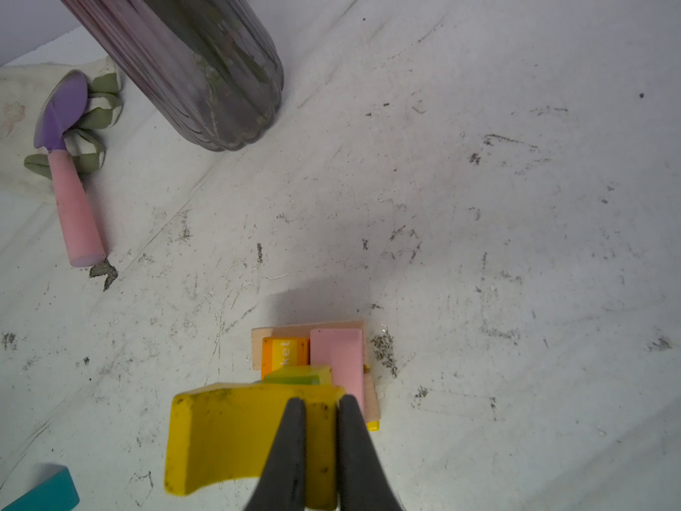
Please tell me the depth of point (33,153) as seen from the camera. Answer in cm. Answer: 27.0 cm.
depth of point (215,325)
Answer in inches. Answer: 8.8 in.
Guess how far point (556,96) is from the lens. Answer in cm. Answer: 20.8 cm.
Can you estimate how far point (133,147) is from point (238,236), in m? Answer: 0.146 m.
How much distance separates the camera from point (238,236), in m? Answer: 0.232 m.
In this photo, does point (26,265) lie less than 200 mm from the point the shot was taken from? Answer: No.
